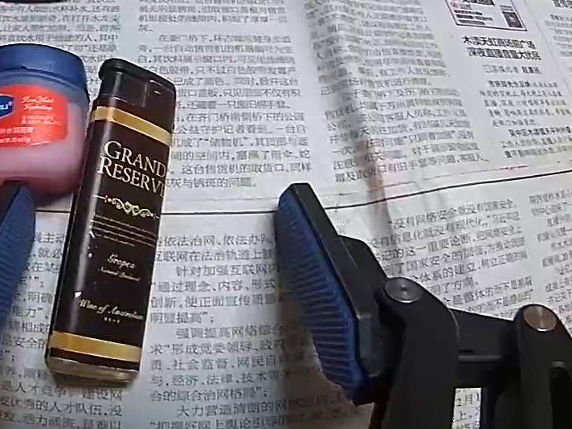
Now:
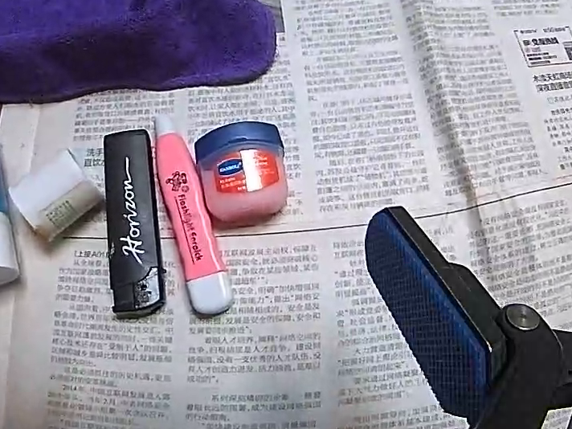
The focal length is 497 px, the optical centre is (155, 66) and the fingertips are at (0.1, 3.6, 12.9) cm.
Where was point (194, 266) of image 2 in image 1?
out of view
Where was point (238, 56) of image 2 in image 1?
out of view
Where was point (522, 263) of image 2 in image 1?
[454, 289]
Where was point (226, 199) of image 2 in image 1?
out of view
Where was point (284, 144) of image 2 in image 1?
[89, 84]
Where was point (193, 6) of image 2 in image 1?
out of view
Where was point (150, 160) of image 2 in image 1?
out of view
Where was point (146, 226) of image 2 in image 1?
out of view
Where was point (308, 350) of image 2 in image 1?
[98, 397]
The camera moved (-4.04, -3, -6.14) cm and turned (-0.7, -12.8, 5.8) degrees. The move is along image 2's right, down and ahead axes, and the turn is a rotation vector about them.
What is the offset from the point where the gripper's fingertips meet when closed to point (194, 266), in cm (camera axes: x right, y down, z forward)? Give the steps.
In image 1: out of view, so can't triangulate
Estimated depth: about 17.7 cm
Right of the camera: about 1.4 cm
Down from the camera: about 7.6 cm
Offset = (right, down, depth) - fingertips = (1.4, 7.6, 17.7) - (0.1, 3.6, 12.9) = (1.3, 4.0, 4.8) cm
Between the fingers? no
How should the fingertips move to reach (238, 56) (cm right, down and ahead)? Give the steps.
In image 1: out of view, so can't triangulate
Estimated depth: about 23.1 cm
Right of the camera = (x - centre x) * depth / focal length = (238 - 155) * 23.1 / 497 = 3.9 cm
Down from the camera = (y - centre y) * depth / focal length = (56 - 66) * 23.1 / 497 = -0.5 cm
Offset = (right, down, depth) - fingertips = (3.9, -0.5, 23.1) - (0.1, 3.6, 12.9) = (3.8, -4.1, 10.2) cm
Between the fingers? no
